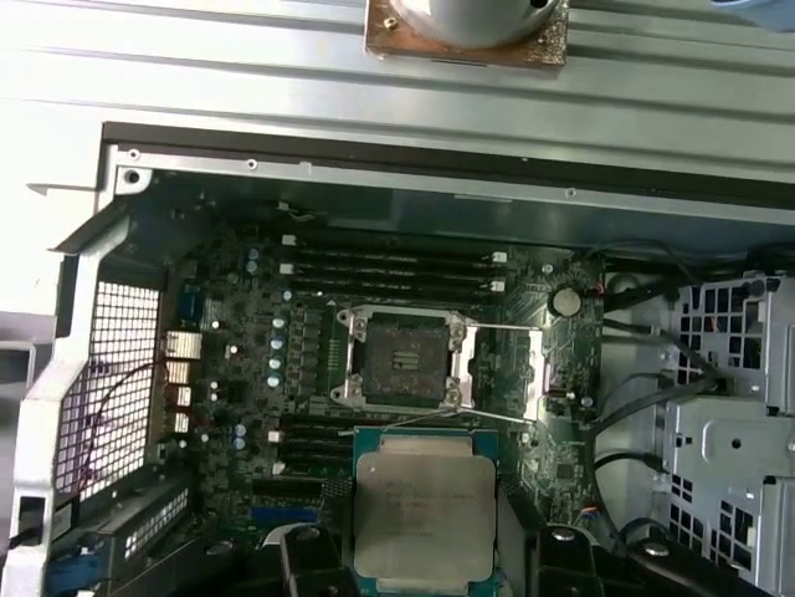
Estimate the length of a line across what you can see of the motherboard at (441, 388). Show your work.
Real size ~ 28.5 cm
Endpoints: (192, 369), (593, 401)
Size in the image = sqrt((593 - 192)**2 + (401 - 369)**2) = 402 px
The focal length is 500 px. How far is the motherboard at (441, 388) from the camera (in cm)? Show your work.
Depth = focal length * real size / size in the image = 500 * 28.5 / 402 = 35.4 cm
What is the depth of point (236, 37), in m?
0.384
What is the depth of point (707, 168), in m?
0.392
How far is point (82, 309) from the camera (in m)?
0.218
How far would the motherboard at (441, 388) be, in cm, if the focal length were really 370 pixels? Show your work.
Depth = focal length * real size / size in the image = 370 * 28.5 / 402 = 26.2 cm
